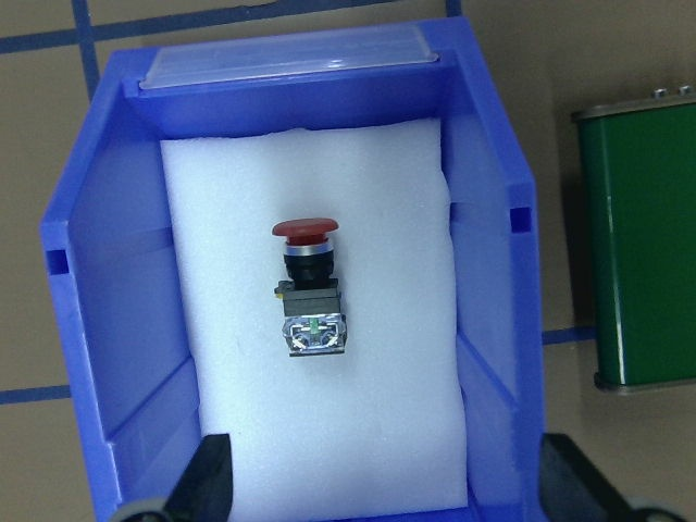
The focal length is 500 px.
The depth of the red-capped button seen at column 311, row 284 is 28.2 cm.
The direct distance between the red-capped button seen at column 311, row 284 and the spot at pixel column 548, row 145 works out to 16.5 cm.
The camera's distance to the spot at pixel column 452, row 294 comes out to 30.0 cm.
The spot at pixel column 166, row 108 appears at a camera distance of 26.1 cm.
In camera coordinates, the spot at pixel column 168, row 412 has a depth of 27.1 cm.
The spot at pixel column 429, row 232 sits 29.4 cm from the camera.
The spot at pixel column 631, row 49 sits 29.5 cm from the camera.
